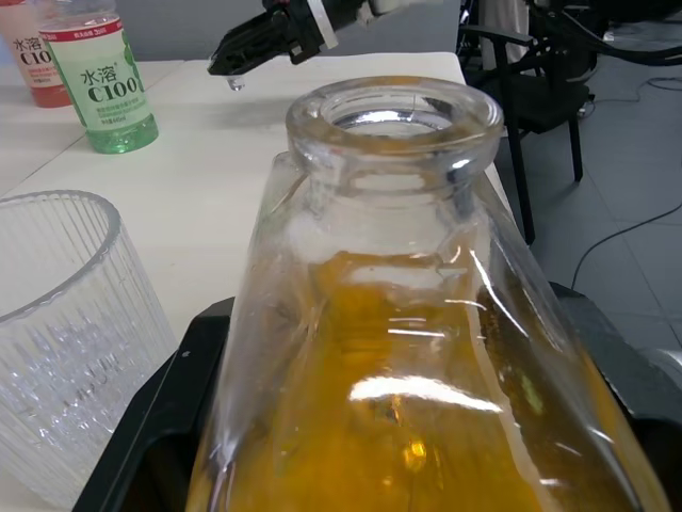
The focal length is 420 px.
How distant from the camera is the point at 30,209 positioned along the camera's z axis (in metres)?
0.144

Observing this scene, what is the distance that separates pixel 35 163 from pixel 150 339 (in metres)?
0.340

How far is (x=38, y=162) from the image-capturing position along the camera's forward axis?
0.382 m

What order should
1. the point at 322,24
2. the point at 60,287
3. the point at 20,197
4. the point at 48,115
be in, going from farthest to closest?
the point at 48,115 → the point at 322,24 → the point at 20,197 → the point at 60,287

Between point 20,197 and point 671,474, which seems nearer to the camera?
point 671,474

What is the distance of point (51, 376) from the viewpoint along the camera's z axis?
0.110 metres

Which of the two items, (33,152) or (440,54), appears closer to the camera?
(33,152)

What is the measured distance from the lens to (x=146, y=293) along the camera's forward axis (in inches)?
5.37

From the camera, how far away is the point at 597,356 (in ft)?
0.210

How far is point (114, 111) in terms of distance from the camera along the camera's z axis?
1.205 feet

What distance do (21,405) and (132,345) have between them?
30 mm

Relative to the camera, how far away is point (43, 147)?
0.406 meters

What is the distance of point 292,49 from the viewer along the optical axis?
1.245 feet

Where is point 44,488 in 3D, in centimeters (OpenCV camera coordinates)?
(-9.6, 7.6, 13.7)

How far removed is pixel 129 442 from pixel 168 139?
0.397m

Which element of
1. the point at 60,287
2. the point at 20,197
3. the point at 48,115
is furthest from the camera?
the point at 48,115

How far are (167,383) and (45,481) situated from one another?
0.111 meters

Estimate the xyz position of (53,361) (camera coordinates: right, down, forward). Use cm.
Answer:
(-7.3, 2.7, 10.8)

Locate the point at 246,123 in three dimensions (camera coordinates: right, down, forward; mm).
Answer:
(-90, -133, 421)

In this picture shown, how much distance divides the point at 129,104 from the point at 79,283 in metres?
0.325

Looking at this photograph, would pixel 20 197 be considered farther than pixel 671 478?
Yes

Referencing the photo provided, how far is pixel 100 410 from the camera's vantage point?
0.413 feet
